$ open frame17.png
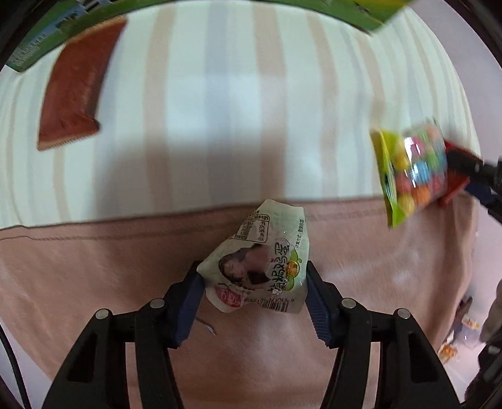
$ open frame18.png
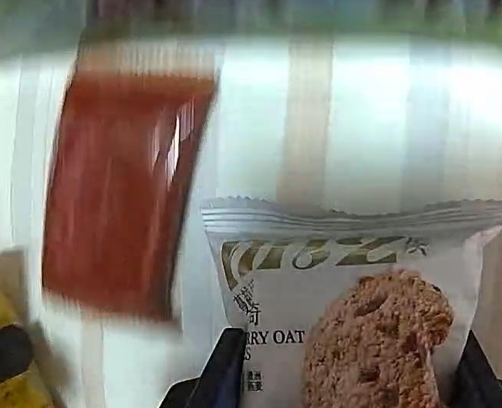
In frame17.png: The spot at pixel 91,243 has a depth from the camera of 83 millimetres.
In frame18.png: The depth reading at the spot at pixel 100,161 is 154 millimetres.
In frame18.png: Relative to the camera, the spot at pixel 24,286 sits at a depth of 172 millimetres.
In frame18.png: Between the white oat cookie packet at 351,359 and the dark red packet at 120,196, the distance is 91 millimetres.
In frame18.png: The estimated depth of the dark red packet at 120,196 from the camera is 150 millimetres.
